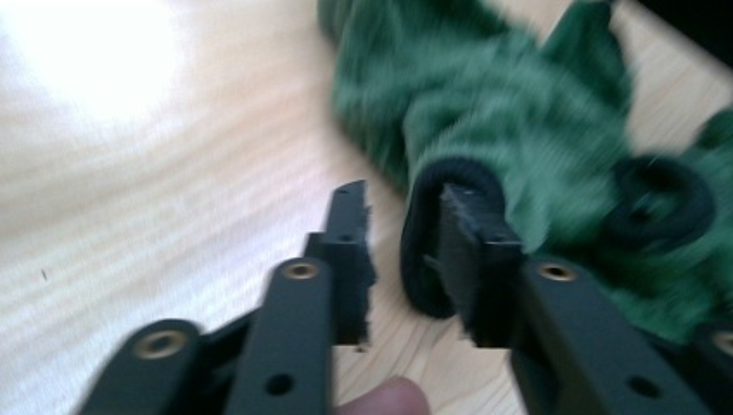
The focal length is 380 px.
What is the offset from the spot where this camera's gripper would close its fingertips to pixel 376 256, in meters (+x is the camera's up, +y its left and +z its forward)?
(-0.010, 0.006, 0.022)

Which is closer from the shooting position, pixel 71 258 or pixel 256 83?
pixel 71 258

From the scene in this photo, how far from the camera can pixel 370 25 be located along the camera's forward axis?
0.157 m

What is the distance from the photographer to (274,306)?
0.061 m

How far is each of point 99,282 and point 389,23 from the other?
5.43 inches

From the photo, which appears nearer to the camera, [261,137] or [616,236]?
[616,236]

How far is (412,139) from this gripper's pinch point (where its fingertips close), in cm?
3.4

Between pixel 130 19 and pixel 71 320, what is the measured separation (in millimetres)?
128

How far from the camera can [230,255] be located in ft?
0.390

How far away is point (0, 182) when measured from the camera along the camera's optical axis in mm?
108

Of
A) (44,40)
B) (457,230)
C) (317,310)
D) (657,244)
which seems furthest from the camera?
(44,40)

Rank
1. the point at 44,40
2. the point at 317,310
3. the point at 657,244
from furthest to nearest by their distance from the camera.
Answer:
the point at 44,40
the point at 657,244
the point at 317,310

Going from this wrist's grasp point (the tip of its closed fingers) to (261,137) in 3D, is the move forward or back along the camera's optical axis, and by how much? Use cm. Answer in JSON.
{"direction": "forward", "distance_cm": 3.4}

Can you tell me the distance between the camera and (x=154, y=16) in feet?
0.538

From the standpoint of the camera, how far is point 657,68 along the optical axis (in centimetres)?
33.1

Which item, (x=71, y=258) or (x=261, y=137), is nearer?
(x=71, y=258)

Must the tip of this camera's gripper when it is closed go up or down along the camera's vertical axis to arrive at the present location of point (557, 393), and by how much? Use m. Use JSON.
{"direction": "down", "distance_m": 0.022}

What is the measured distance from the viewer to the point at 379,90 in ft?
0.484

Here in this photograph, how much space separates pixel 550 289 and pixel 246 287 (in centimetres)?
8.6

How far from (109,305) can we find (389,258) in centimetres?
8.6

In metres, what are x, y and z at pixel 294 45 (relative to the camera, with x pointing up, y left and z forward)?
(0.080, 0.035, 0.184)

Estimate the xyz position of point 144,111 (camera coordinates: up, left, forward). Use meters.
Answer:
(0.035, 0.081, 0.137)

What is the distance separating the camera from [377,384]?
111 mm

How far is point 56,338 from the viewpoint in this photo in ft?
0.306

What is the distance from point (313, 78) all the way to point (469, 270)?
5.17 inches

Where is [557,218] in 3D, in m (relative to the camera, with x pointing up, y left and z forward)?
(-0.004, -0.067, 0.131)
